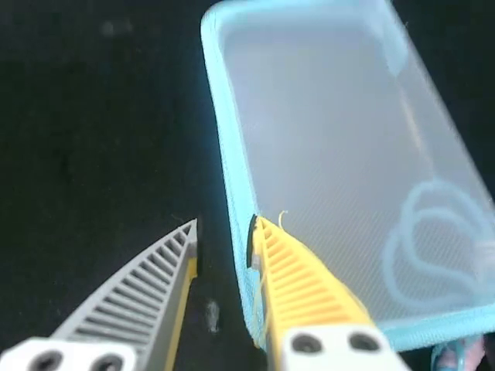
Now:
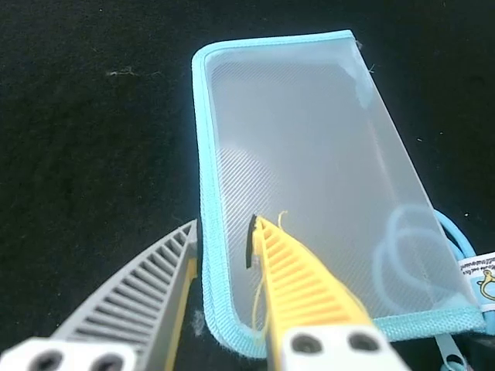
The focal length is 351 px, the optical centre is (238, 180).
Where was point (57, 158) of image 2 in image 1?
[52, 135]
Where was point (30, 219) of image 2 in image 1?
[26, 204]
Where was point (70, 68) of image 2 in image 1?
[63, 25]
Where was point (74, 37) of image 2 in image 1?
out of view
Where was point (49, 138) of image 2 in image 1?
[42, 111]
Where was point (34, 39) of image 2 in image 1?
out of view
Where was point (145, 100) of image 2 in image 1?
[148, 67]
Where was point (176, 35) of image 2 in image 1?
out of view
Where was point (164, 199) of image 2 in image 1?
[169, 184]
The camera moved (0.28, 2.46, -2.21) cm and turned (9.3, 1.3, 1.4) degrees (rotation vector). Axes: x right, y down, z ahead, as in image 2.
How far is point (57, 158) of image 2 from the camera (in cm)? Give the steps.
Match in image 1: (52, 135)
Lens distortion: small
Without the rotation = (52, 135) rotated by (-9.3, -1.3, -1.4) degrees = (43, 197)
Disparity in y = 197 - 158 = 39 px
Pixels from centre = 197 - 180 = 17 px
Depth = (focal length * move down - pixels from centre * move ahead) / disparity = (351 * 2.46 - 17 * (-2.21)) / 39 = (863.46 - (-37.57)) / 39 = 901.03 / 39 = 23.1 cm
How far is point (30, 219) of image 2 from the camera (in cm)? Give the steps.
Match in image 1: (26, 204)
Lens distortion: small
Without the rotation = (26, 204) rotated by (-9.3, -1.3, -1.4) degrees = (11, 269)
Disparity in y = 269 - 219 = 50 px
Pixels from centre = 269 - 180 = 89 px
Depth = (focal length * move down - pixels from centre * move ahead) / disparity = (351 * 2.46 - 89 * (-2.21)) / 50 = (863.46 - (-196.69)) / 50 = 1060.15 / 50 = 21.2 cm
